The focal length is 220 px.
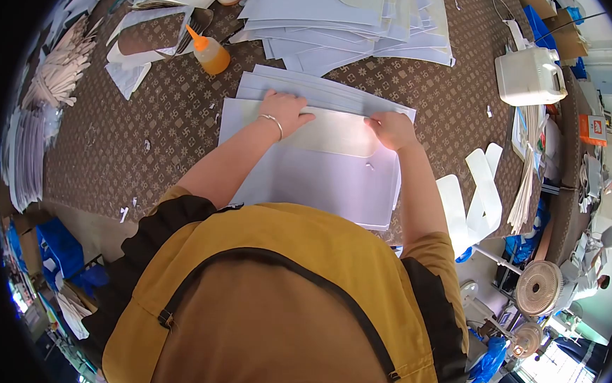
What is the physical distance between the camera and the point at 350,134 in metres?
0.469

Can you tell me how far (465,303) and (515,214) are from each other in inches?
60.04

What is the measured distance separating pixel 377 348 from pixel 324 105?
18.29 inches

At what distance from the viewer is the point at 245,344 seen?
139 mm

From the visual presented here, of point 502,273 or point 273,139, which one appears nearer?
point 273,139

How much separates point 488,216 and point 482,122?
1.123ft

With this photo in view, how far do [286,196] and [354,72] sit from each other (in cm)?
34.4

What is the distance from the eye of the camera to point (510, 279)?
1.336 meters

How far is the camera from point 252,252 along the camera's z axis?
19.6 cm

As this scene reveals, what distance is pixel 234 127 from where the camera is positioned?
44.5 centimetres

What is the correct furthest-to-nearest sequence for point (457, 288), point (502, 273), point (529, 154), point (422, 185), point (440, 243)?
point (502, 273), point (529, 154), point (422, 185), point (440, 243), point (457, 288)

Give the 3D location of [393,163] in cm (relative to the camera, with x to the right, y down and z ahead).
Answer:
(21.2, -6.9, 49.7)

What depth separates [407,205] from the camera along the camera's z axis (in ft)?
1.214

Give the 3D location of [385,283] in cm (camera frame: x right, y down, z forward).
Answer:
(8.8, 10.4, 21.5)

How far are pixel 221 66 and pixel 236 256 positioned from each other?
458 mm

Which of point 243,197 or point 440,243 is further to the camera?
point 243,197

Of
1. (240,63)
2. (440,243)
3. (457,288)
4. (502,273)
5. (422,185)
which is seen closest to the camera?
(457,288)

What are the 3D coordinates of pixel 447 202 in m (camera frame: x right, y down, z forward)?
(0.425, 0.035, 0.550)

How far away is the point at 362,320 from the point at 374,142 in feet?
1.311

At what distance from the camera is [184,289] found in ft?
0.501

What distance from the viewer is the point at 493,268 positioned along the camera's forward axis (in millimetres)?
1501

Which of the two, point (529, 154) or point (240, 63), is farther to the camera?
point (529, 154)

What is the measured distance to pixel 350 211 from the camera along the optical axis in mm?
504
